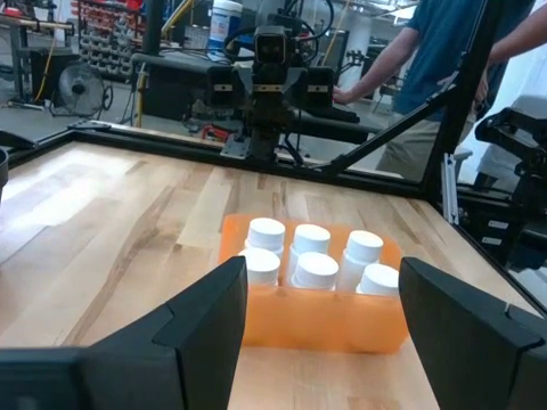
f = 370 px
Question: How far away does the table at (380, 214) sit from the point where this was shot?
Answer: 672 millimeters.

Question: Which is at a greater distance from the camera, point (49, 150) or point (262, 290)?
Answer: Point (49, 150).

Question: point (196, 194) further than 300 millimeters from cam
Answer: Yes.

Question: Camera distance of point (169, 148)?
Answer: 755 millimeters.

Question: Work out how far point (196, 194) is from the table at (380, 214).
Answer: 330 millimeters.

